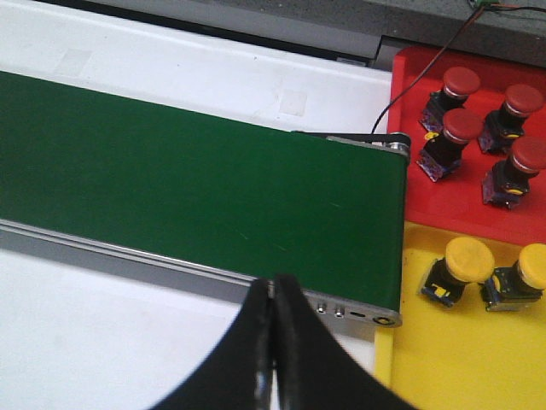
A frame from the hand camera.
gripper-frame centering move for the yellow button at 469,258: 15.0 centimeters to the right; 9.0 centimeters down
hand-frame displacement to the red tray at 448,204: 18.2 centimeters to the right; 9.4 centimeters down; 31.5 centimeters forward
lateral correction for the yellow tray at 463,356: 16.1 centimeters to the right
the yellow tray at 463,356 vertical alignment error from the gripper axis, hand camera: 18.5 centimeters down
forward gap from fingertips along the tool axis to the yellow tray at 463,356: 19.5 centimeters
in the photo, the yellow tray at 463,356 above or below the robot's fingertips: below
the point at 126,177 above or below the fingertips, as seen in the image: above
